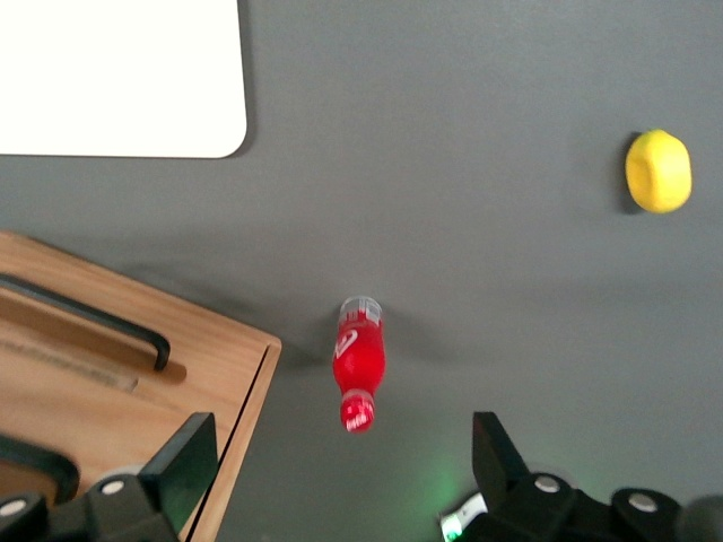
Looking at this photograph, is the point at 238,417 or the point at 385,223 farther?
the point at 385,223

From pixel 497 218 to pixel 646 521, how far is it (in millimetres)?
424

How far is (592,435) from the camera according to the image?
60.6 centimetres

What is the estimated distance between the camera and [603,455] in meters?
0.622

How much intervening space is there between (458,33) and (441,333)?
1.081ft

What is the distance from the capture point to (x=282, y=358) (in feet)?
1.799

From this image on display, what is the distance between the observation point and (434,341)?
0.542 m

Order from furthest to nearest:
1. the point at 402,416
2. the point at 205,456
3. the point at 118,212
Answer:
the point at 402,416, the point at 118,212, the point at 205,456

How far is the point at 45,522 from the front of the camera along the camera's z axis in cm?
9.3

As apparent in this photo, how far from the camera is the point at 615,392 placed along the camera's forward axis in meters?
0.578

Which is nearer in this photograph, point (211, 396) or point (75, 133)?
point (211, 396)

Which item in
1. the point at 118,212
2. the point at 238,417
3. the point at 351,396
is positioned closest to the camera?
the point at 351,396

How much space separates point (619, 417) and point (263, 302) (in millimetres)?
505

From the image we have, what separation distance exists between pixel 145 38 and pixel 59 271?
9.99 inches

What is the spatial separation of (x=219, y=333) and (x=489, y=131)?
36.3cm

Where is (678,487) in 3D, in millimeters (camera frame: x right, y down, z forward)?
(469, 325, 649)

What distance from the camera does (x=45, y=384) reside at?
13.13 inches

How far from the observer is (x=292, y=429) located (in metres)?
0.593

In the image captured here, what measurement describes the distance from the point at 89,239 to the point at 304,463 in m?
0.403

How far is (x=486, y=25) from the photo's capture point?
40.9 cm

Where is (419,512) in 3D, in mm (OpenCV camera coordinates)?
(80, 366, 657)

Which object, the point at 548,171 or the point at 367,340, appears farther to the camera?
the point at 548,171

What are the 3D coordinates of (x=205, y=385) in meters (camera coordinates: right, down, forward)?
(-0.152, 0.107, 0.407)
